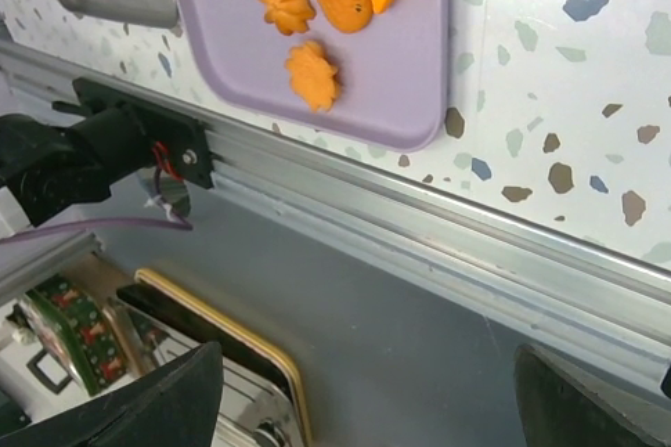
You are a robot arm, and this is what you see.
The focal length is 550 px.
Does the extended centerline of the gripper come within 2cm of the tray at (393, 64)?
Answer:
no
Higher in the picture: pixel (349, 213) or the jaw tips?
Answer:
pixel (349, 213)
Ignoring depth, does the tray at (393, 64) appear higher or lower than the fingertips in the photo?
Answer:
higher
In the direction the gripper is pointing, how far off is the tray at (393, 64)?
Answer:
22.6cm
